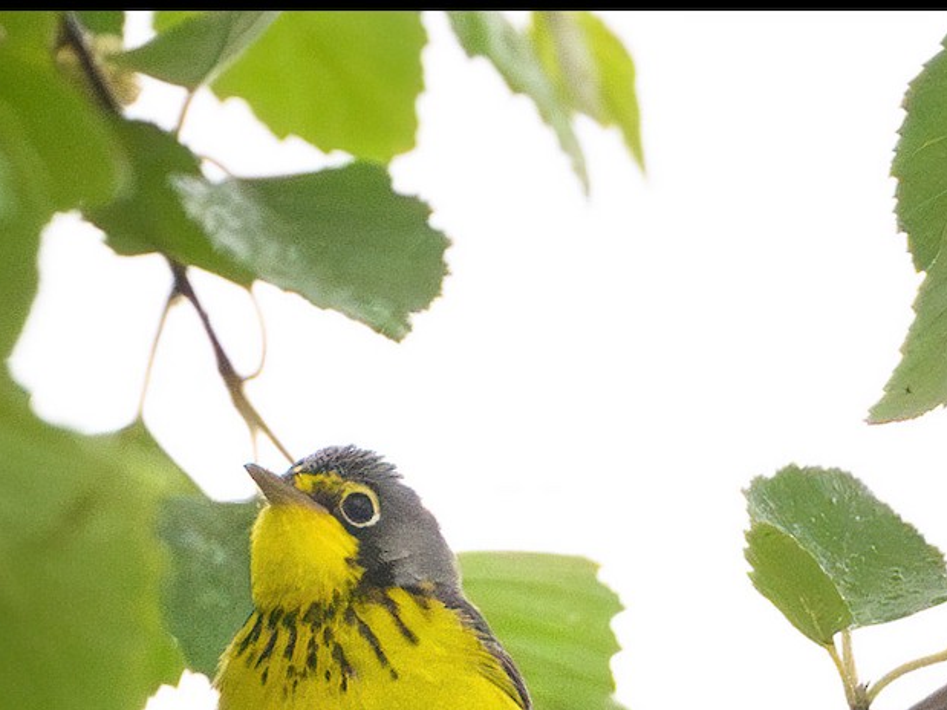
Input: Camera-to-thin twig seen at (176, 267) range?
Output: The scene depth at the thin twig seen at (176, 267) is 36.5 cm.
